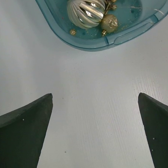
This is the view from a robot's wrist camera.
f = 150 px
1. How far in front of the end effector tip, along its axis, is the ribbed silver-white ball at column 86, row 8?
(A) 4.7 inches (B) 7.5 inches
B
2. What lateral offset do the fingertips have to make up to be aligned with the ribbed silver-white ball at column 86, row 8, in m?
left 0.017 meters
